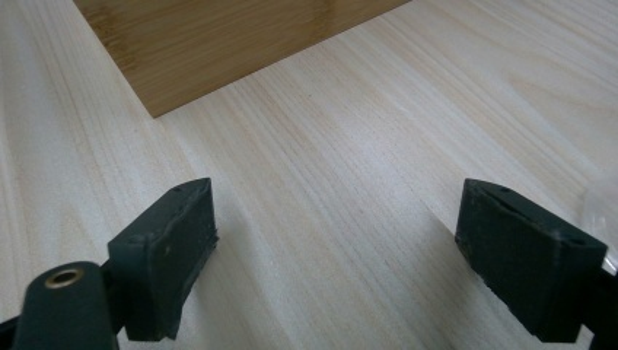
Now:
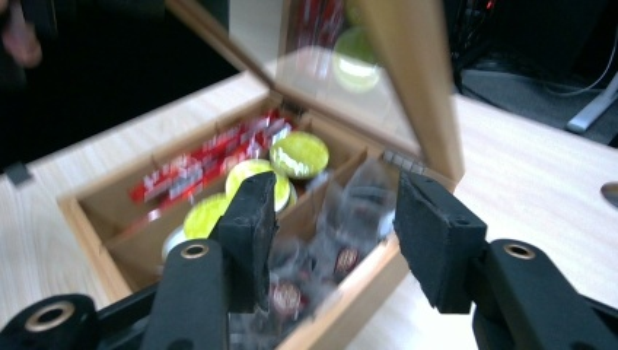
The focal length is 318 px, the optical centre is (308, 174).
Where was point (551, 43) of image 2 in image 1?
out of view
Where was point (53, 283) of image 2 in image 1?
out of view
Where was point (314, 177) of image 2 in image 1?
out of view
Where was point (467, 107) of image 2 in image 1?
out of view
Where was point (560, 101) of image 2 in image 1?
out of view
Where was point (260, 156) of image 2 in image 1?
out of view
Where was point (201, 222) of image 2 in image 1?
out of view
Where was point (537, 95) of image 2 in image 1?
out of view
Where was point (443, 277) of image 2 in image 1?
on the gripper
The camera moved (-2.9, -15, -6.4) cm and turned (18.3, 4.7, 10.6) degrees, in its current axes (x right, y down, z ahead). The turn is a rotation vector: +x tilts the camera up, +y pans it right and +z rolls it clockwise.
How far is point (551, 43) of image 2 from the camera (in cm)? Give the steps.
Same point in image 1: out of view, so can't triangulate
Depth ~ 149.6 cm
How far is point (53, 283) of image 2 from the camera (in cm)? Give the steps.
Same point in image 1: out of view, so can't triangulate
Depth ~ 28.5 cm
